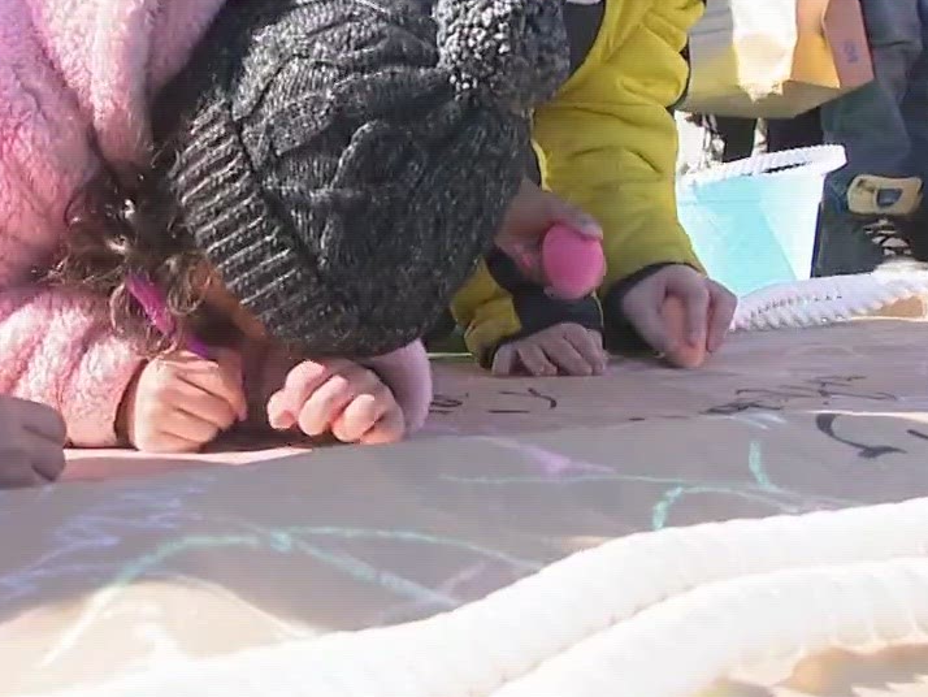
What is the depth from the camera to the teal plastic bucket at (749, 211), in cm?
270.1
